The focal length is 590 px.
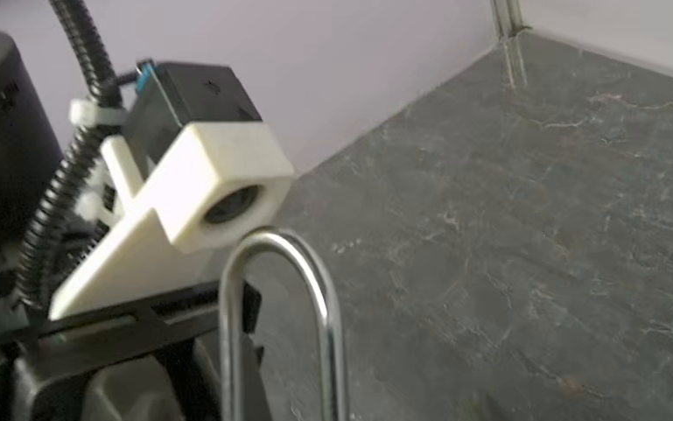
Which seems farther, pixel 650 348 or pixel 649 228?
pixel 649 228

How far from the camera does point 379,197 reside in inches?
28.02

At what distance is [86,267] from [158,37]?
56.1 centimetres

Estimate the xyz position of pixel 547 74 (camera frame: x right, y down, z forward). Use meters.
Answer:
(0.281, -0.174, 0.781)

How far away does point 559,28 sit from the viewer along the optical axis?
0.844 m

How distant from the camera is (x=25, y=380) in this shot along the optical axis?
0.562 feet

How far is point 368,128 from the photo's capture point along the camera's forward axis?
2.917 feet

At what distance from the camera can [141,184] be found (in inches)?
6.96

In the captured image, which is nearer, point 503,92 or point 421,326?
point 421,326

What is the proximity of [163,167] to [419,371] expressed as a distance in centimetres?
41.0

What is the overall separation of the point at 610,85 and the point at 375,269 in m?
0.368

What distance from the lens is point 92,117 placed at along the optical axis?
0.182m

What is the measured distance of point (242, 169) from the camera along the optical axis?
0.160m

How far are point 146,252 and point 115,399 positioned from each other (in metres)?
0.039

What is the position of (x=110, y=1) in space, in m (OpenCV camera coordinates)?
(-0.263, -0.228, 0.644)

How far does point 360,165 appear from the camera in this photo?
768 mm

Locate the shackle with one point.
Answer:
(283, 360)

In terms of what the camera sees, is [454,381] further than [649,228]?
No
